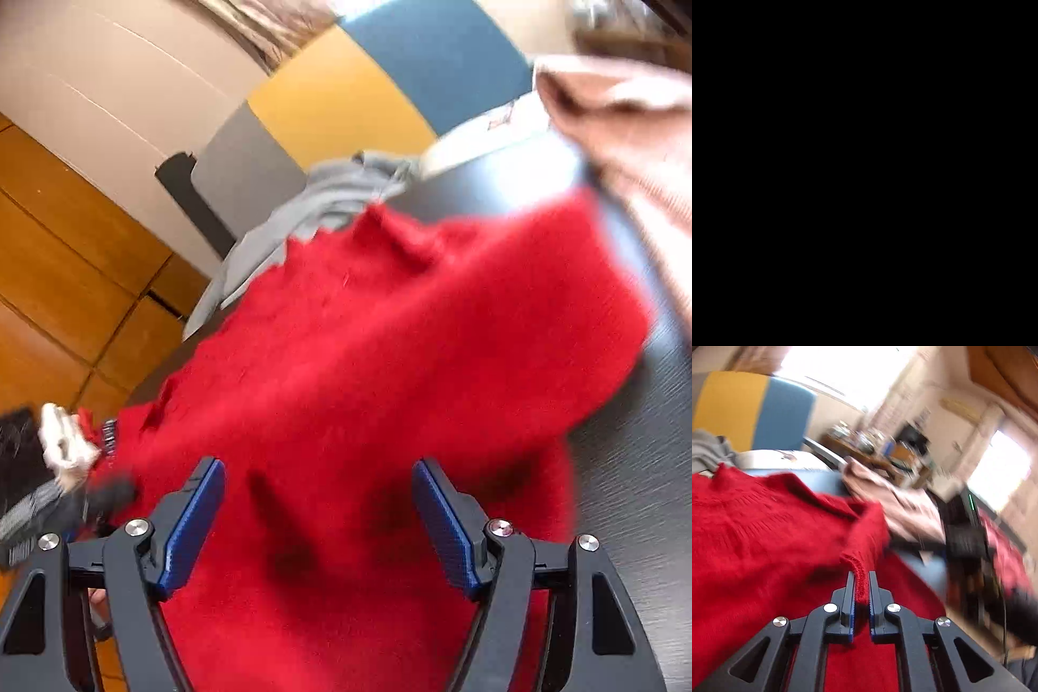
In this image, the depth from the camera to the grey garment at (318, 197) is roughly 74 centimetres.
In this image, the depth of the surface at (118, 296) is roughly 114 centimetres.
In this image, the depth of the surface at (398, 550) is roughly 12 centimetres.
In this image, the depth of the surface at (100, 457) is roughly 42 centimetres.
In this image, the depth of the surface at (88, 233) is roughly 109 centimetres.
